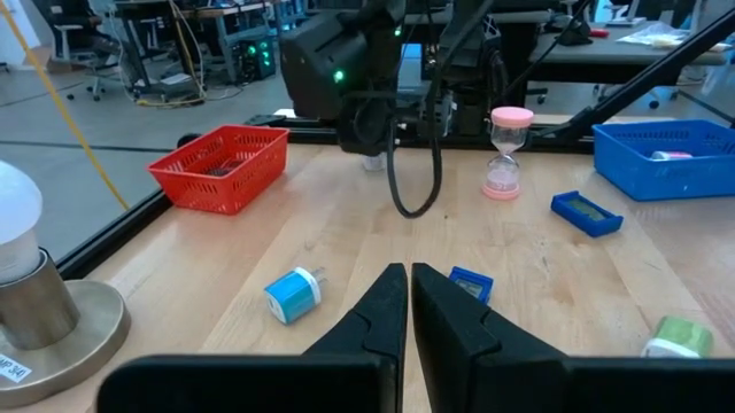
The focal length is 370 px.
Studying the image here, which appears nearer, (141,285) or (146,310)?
(146,310)

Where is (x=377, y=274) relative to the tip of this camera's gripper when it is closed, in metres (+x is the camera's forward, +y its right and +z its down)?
(0.227, -0.004, 0.039)

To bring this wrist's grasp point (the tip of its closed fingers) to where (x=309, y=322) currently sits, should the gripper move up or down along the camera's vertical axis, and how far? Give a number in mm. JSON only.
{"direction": "down", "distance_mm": 70}

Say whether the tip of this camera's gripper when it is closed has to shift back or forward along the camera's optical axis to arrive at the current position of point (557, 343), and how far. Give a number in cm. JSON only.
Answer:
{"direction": "forward", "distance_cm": 15.5}

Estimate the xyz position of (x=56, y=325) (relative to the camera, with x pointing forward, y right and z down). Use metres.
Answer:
(0.256, -0.218, 0.080)

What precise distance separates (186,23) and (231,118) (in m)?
1.18

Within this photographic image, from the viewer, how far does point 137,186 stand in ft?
7.73

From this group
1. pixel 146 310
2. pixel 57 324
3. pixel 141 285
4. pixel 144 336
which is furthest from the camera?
pixel 141 285

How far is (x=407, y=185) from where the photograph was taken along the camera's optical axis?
475 millimetres

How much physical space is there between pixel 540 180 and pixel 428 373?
1.440 feet

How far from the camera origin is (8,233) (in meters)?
0.21

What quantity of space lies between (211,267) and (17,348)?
142 millimetres

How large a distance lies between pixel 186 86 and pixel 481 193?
13.320 feet

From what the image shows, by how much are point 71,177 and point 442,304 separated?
124.89 inches

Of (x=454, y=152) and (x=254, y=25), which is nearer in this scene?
(x=454, y=152)

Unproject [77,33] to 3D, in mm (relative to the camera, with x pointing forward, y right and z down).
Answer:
(3560, -2838, -1711)

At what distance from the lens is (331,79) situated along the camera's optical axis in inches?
11.75

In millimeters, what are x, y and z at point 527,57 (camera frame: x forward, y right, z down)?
(834, 355, -345)

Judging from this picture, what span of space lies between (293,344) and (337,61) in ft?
0.74

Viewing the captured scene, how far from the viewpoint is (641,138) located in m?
0.47

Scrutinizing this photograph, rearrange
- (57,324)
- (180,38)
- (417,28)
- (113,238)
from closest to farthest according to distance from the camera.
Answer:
(57,324)
(113,238)
(417,28)
(180,38)

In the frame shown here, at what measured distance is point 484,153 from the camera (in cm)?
54.4

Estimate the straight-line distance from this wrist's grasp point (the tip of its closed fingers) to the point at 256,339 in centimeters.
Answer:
21.3

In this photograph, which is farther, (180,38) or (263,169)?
(180,38)

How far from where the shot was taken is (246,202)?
17.64 inches

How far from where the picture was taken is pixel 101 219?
2.01 metres

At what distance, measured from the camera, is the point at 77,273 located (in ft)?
1.13
